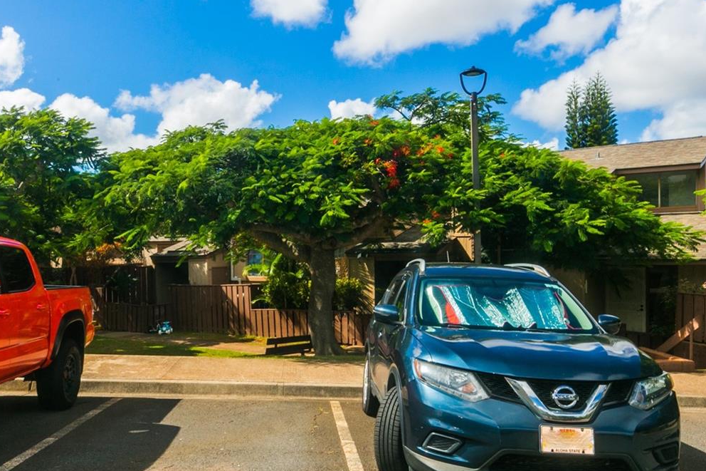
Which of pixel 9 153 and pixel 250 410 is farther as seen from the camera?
pixel 9 153

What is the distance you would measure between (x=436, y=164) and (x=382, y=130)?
138 cm

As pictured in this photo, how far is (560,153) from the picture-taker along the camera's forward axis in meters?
22.4

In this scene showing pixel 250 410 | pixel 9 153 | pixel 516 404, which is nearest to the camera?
pixel 516 404

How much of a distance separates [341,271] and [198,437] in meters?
14.2

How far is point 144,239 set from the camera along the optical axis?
13216 millimetres

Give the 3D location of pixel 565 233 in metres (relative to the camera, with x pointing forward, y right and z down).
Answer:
(13.07, 4.40, -0.03)

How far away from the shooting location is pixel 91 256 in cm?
2135

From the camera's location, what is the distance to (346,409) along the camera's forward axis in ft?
25.8

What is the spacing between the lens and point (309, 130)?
14146 mm

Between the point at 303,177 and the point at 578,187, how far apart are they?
6.18 metres

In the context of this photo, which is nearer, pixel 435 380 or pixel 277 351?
pixel 435 380

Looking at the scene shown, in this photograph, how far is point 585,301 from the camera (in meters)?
19.1

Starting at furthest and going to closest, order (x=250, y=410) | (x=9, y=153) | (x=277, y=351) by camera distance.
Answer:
(x=277, y=351) > (x=9, y=153) > (x=250, y=410)

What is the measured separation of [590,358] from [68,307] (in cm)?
572

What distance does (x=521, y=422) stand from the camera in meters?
3.87

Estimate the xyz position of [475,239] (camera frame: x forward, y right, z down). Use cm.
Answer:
(1178, 230, 8)

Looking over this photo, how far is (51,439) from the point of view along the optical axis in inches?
231

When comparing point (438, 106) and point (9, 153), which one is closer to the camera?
point (9, 153)

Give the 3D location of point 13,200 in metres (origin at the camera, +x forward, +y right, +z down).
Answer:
(13.09, -7.24, -0.74)

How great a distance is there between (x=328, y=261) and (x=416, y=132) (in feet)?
12.1

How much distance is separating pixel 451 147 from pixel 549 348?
10.3 m

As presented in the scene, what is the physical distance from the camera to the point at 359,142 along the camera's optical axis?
13.0 metres
